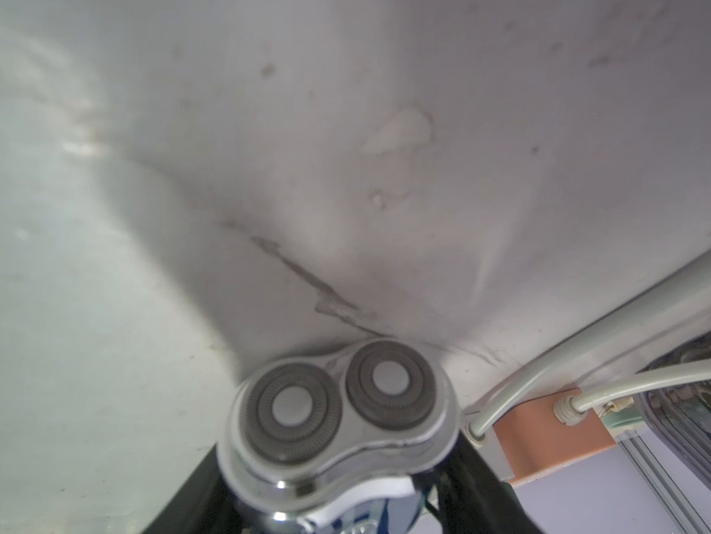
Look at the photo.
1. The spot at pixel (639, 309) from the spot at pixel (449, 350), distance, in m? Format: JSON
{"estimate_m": 0.072}
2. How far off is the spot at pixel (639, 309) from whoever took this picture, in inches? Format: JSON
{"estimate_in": 4.6}
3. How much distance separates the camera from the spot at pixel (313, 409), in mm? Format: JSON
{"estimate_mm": 66}
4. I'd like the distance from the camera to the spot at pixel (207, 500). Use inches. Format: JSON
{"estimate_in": 2.3}
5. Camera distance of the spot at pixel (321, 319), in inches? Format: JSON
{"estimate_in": 3.0}
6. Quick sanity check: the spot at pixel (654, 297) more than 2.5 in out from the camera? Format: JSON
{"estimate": true}
